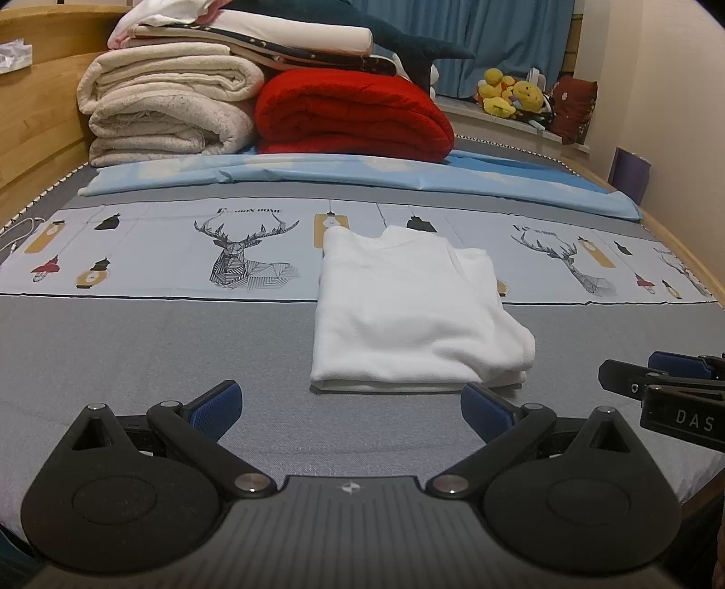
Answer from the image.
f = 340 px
Q1. Of the two, the bed at (135, 344) and point (161, 55), which one is farther back?
A1. Point (161, 55) is deeper.

Q2. am i right that point (84, 194) is further from camera than point (422, 309)
(Y/N)
A2. Y

Q3. farther from camera: point (446, 65) than the white garment at (408, 312)? (Y/N)
A3. Y

Q4. Compare point (204, 301) with point (367, 394): which one is closer to the camera?
A4. Closer: point (367, 394)

Q5. point (350, 371) further than 700 mm from cam
(Y/N)
A5. N

